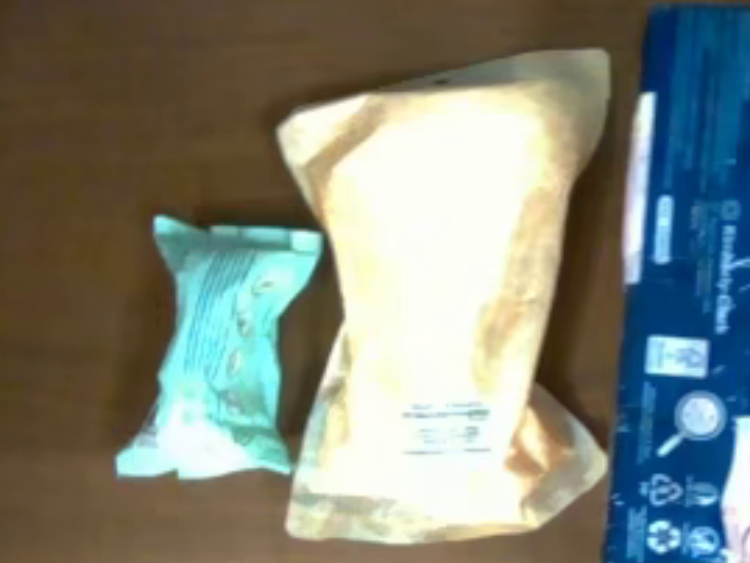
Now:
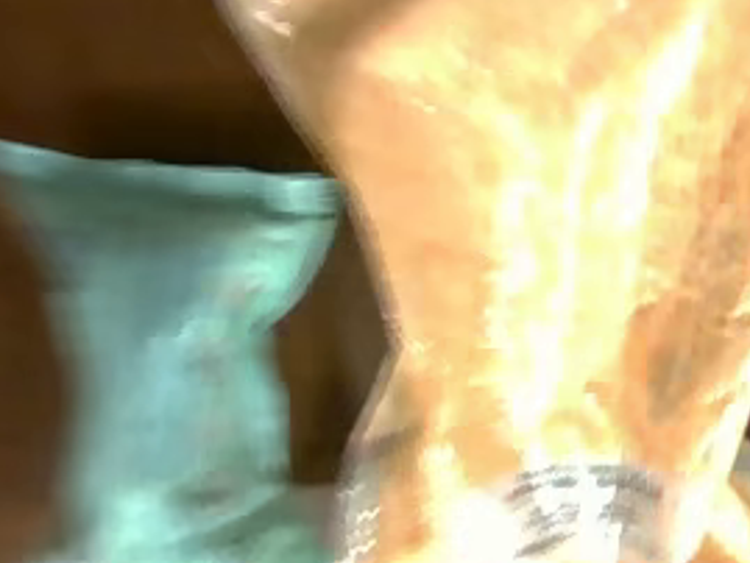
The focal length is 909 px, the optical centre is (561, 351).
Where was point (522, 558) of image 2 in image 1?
[408, 458]
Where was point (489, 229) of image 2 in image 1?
[396, 254]
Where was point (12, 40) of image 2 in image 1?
[171, 181]
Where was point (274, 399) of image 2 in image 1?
[277, 375]
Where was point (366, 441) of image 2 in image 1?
[325, 386]
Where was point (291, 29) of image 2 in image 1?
[306, 161]
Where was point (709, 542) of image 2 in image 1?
[520, 447]
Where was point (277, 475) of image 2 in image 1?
[272, 421]
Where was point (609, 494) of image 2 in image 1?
[459, 414]
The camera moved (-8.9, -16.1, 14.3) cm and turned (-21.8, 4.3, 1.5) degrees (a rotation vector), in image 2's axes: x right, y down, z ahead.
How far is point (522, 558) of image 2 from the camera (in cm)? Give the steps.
In image 1: (408, 458)
Lens distortion: small
Without the rotation = (408, 458) rotated by (21.8, -4.3, -1.5) degrees = (329, 110)
Disparity in y = 110 - 558 = -448 px
Pixels from centre = 110 - 351 = -241 px
Depth = (focal length * move down - pixels from centre * move ahead) / disparity = (909 * (-16.1) - (-241) * 14.3) / (-448) = (-14634.9 - (-3446.3)) / (-448) = -11188.6 / (-448) = 25.0 cm
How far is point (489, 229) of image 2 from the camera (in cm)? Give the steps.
In image 1: (396, 254)
Lens distortion: small
Without the rotation = (396, 254) rotated by (21.8, -4.3, -1.5) degrees = (290, -130)
Disparity in y = -130 - 229 = -359 px
Pixels from centre = -130 - 351 = -481 px
Depth = (focal length * move down - pixels from centre * move ahead) / disparity = (909 * (-16.1) - (-481) * 14.3) / (-359) = (-14634.9 - (-6878.3)) / (-359) = -7756.6 / (-359) = 21.6 cm
